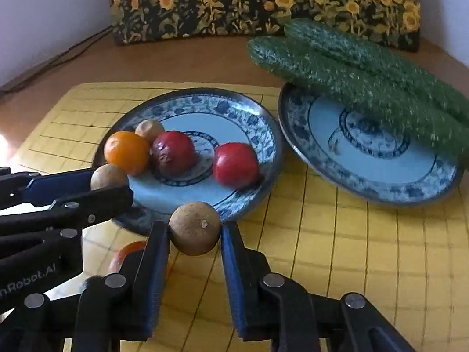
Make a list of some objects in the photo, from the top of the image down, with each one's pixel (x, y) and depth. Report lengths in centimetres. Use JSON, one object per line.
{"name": "blue and white plate", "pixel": [211, 117], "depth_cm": 23.0}
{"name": "blue and white plate", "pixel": [351, 150], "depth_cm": 18.0}
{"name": "orange fruit", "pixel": [128, 151], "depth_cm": 18.4}

